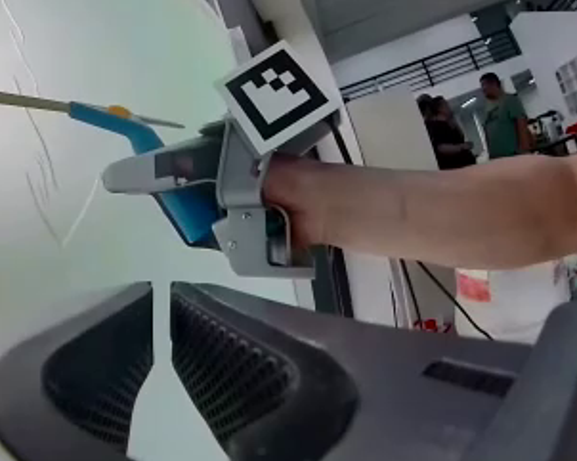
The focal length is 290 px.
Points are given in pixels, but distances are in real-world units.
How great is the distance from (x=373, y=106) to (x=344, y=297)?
1.161 meters

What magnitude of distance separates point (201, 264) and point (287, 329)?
0.363m

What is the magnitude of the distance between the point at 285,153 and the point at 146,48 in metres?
0.321

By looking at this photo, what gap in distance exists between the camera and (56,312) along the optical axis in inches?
7.17

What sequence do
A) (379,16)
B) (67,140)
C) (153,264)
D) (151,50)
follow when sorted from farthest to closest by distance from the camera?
(379,16) > (151,50) > (153,264) > (67,140)

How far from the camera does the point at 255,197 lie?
19.4 centimetres

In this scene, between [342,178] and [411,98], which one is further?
[411,98]

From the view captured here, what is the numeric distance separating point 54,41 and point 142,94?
0.152 metres

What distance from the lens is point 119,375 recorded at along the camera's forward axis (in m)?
0.083

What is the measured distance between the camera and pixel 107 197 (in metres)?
0.249

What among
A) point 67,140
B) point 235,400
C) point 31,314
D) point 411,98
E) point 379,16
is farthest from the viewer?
point 379,16

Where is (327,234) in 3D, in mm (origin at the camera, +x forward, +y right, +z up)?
(235, 29, -3)

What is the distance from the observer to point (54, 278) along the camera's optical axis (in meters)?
0.182

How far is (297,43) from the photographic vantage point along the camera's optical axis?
181.2 centimetres

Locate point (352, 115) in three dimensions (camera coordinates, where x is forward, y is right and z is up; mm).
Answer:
(1861, 441, 696)

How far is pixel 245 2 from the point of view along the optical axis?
3.040 feet

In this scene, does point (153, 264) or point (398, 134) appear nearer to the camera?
point (153, 264)

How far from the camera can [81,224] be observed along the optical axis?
21.3cm

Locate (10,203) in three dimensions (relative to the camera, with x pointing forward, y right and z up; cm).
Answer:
(14.4, -19.3, 0.7)

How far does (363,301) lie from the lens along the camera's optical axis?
6.585 ft

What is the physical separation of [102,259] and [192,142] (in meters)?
0.144

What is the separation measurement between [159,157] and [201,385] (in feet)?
0.532
